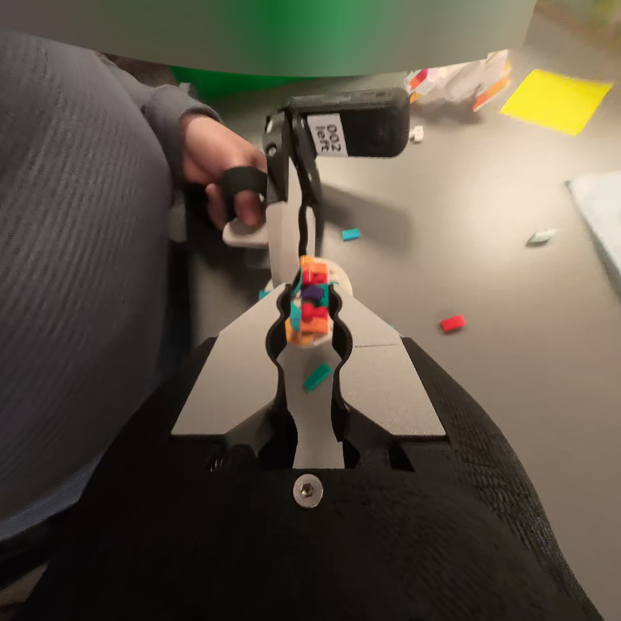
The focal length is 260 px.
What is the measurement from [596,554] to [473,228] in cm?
23.2

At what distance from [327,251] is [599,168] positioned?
10.38 inches

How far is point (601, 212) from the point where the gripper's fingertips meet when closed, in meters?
0.269

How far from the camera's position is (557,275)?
0.211 metres

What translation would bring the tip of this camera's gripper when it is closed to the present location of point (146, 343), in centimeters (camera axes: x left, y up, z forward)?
(11.1, -3.6, 2.4)

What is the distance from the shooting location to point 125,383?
164mm

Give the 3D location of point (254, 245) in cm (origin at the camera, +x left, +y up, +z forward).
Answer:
(3.9, 4.6, 18.3)

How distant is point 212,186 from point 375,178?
16.4 cm

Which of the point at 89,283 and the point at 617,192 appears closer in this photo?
the point at 89,283

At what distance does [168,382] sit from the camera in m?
0.079

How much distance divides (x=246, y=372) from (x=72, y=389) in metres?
0.114

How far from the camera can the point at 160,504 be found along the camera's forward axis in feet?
0.160

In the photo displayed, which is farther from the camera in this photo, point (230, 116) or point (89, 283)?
point (230, 116)

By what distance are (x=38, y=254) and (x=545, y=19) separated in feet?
1.916

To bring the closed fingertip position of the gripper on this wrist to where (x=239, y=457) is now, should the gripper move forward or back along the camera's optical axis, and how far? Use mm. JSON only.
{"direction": "back", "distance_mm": 95}

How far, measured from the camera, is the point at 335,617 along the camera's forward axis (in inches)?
1.45

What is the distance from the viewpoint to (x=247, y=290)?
0.242 meters

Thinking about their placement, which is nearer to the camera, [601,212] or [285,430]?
[285,430]

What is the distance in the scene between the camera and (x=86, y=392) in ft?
0.459

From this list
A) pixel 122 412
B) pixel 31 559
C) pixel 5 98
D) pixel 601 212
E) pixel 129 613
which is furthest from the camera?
pixel 31 559

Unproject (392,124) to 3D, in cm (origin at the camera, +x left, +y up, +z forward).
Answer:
(-6.2, 14.0, 19.6)

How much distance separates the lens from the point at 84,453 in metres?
0.151

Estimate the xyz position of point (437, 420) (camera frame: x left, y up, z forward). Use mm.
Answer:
(-33, -28, 67)

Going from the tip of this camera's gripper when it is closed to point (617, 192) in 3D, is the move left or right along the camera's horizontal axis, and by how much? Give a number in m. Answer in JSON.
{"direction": "right", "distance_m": 0.270}

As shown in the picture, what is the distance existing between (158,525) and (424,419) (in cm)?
6.1

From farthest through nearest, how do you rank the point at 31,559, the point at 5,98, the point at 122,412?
the point at 31,559, the point at 122,412, the point at 5,98

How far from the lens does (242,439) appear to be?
0.215ft
